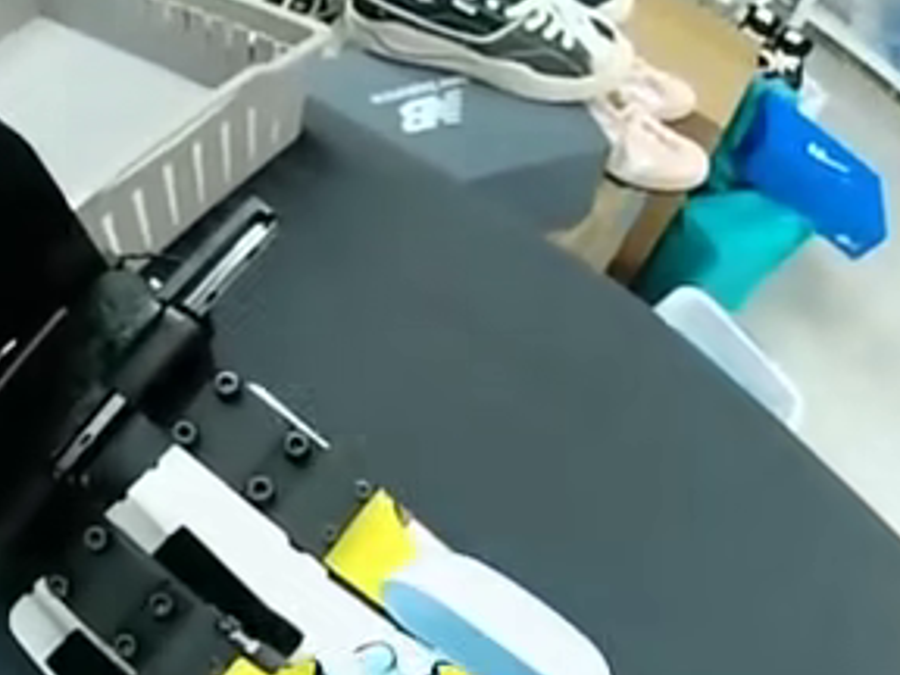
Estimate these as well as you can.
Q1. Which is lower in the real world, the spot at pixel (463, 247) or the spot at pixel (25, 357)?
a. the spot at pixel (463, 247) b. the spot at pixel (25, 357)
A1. a

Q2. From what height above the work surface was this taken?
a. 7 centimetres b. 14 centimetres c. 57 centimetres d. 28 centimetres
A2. d

